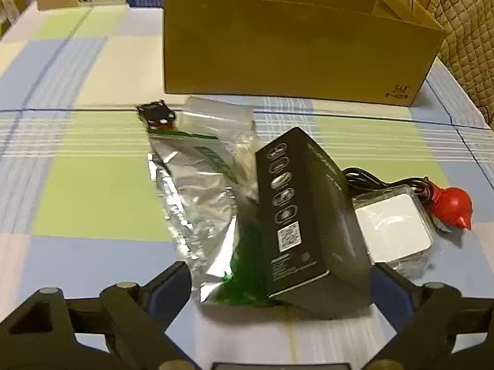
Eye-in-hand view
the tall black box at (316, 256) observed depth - 20.4 cm
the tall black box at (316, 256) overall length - 14.4 cm
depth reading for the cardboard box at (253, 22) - 34.3 cm
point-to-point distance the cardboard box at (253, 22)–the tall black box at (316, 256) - 25.6 cm
